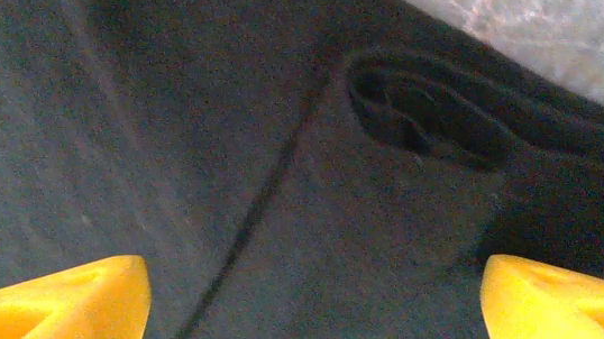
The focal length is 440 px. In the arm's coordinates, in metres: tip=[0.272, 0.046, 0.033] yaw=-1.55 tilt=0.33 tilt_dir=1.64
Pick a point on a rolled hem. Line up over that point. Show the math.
Rolled hem: pixel (432, 115)
Going straight down, the gripper lands at: (335, 229)
Offset right in the picture ≈ 0.020 m
Offset up in the picture ≈ 0.031 m
Picture right, in the arm's axes = (cos(yaw), sin(yaw)) = (cos(-1.55), sin(-1.55)) = (0.021, -1.000)
Picture up, in the arm's axes = (-sin(yaw), cos(yaw)) = (1.000, 0.021)
Move = offset right * picture right + offset up * picture up = 0.020 * (0.021, -1.000) + 0.031 * (1.000, 0.021) = (0.031, -0.019) m
Goal = tip + move = (0.272, 0.046) + (0.031, -0.019) = (0.303, 0.027) m
Distance to move = sqrt(0.031^2 + (-0.019)^2) = 0.036 m
Lined up already (within 0.02 m)? 0.036 >= 0.02, so no
